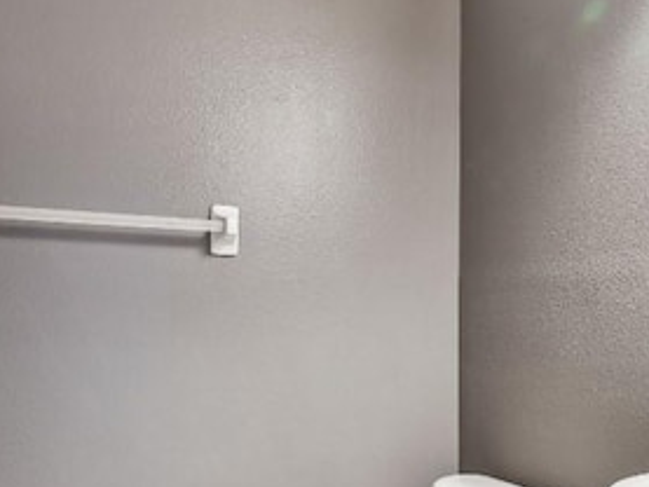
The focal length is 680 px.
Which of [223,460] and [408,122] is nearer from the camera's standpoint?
[223,460]

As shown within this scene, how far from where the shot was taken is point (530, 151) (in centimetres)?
161

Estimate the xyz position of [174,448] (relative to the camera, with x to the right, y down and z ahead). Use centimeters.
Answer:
(-34, 47, 151)

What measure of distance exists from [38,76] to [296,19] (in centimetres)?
62

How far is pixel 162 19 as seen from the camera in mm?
1614

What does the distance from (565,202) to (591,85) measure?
0.80 feet

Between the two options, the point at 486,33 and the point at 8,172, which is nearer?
the point at 8,172

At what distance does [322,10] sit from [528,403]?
108cm

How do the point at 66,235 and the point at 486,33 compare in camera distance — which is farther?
the point at 486,33

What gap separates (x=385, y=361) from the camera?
5.67ft

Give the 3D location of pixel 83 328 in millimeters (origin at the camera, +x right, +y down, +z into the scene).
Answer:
(-522, 191, 1467)

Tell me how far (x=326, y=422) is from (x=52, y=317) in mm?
684

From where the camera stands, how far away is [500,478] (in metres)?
1.60

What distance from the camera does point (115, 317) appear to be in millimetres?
1495

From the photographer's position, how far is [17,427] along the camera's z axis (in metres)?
1.40

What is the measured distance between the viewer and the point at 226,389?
157 cm

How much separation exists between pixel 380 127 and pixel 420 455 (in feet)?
2.83

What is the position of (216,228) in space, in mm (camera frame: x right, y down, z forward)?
(-244, -27, 1563)

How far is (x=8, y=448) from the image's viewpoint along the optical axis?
1.39m

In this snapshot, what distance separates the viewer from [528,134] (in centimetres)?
163

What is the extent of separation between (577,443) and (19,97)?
139 centimetres
